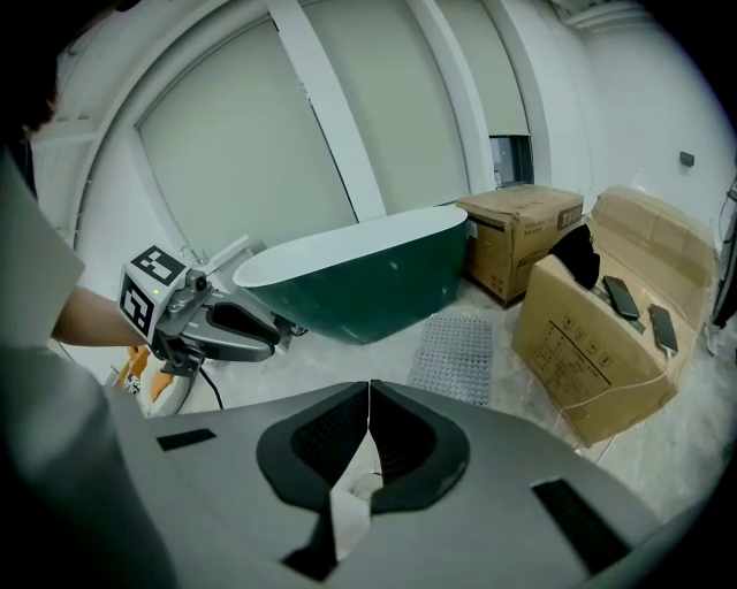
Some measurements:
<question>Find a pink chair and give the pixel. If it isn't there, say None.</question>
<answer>None</answer>
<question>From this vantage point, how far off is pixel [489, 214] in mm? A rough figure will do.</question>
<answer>670</answer>
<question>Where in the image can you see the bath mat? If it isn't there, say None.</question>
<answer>[456, 356]</answer>
